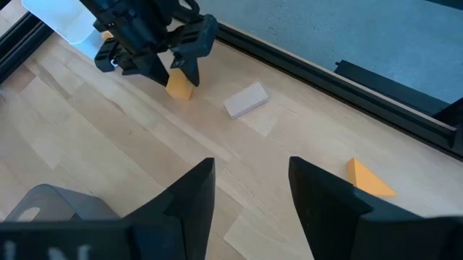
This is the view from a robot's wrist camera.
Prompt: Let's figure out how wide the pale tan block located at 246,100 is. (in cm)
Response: 3.3 centimeters, roughly.

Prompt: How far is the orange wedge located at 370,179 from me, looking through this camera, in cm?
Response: I'd estimate 27.7 centimeters.

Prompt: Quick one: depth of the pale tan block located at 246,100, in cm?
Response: It's 34.0 centimeters away.

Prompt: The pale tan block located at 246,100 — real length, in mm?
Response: Roughly 63 millimeters.

